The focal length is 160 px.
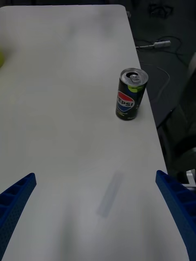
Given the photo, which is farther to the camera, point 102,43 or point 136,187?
point 102,43

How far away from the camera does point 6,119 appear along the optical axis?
1.218ft

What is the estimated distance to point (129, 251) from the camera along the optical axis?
0.761 ft

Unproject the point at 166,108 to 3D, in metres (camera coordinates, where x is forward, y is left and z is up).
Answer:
(1.515, -0.653, 0.215)

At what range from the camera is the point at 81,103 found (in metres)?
0.40

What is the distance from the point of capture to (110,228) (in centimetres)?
24.9

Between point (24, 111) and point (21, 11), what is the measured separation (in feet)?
2.08

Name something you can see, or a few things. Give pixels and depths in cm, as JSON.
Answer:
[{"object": "can", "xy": [130, 94], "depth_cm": 30.1}]

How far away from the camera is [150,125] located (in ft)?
1.18

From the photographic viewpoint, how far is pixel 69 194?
0.28 metres

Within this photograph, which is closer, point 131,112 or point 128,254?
point 128,254

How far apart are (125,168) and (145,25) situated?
110.74 inches

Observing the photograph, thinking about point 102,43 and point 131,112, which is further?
point 102,43

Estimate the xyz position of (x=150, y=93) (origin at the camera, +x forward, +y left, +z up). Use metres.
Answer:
(1.629, -0.543, 0.381)

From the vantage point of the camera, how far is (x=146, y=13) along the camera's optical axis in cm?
269.0

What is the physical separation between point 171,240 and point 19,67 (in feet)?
1.83

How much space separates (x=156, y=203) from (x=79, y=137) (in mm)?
190

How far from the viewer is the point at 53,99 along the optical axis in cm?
40.6
